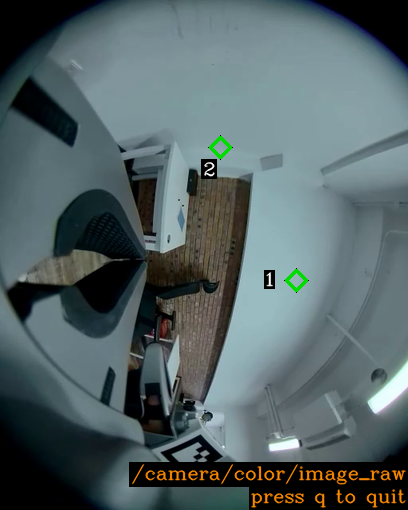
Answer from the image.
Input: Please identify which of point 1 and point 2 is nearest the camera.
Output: Looks like point 2.
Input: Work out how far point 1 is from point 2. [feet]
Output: Roughly 5.4 feet in a straight line.
